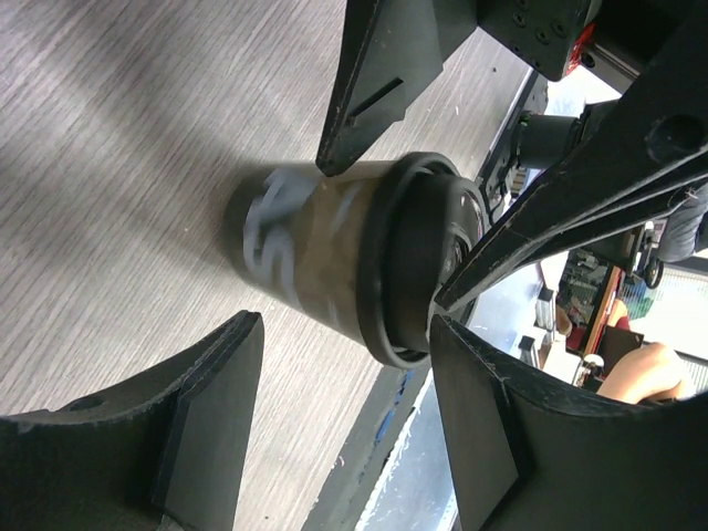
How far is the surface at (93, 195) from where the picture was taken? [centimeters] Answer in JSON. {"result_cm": 16.2}
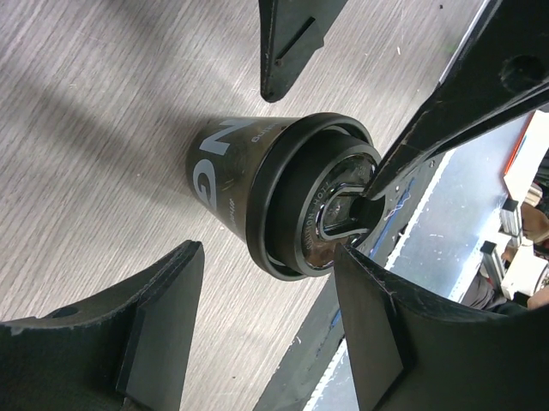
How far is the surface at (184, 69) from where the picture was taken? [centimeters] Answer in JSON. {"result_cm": 20.3}
